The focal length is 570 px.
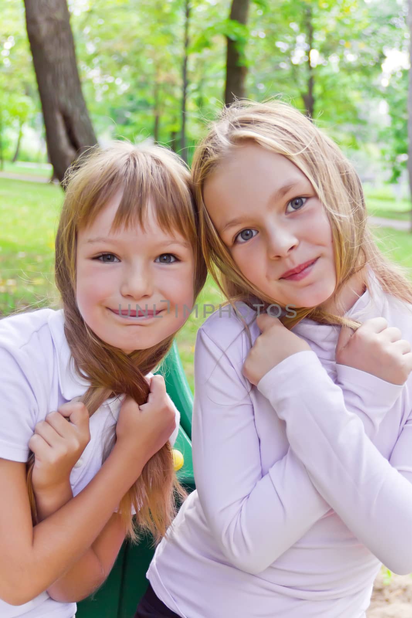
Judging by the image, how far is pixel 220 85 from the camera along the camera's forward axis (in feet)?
58.0

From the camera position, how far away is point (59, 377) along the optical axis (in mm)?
1373

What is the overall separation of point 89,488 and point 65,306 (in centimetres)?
46

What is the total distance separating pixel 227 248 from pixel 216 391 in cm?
35

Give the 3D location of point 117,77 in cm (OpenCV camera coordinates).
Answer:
(-286, -746, 1841)

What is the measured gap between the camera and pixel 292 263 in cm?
129

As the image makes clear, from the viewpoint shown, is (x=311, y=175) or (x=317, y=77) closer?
(x=311, y=175)

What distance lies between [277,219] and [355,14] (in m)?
13.6

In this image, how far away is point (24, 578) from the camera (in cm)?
122

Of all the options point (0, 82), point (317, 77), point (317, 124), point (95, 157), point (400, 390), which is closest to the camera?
point (400, 390)

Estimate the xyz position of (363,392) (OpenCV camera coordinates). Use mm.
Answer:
(344, 181, 1246)

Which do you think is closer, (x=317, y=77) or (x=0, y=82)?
(x=317, y=77)

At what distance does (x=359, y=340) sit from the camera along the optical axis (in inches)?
51.1

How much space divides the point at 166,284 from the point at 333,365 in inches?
17.7

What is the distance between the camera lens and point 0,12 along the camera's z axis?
14531 millimetres

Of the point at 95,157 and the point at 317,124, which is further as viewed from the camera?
the point at 317,124

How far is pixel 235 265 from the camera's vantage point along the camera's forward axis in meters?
1.42

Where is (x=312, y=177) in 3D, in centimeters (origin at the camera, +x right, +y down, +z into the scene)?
(25, -31, 133)

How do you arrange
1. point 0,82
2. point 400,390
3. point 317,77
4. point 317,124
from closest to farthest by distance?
point 400,390, point 317,124, point 317,77, point 0,82

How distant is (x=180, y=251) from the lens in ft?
4.50

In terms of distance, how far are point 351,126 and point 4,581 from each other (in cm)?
2560

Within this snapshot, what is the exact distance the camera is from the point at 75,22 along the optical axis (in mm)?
15586

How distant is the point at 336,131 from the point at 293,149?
1854 cm
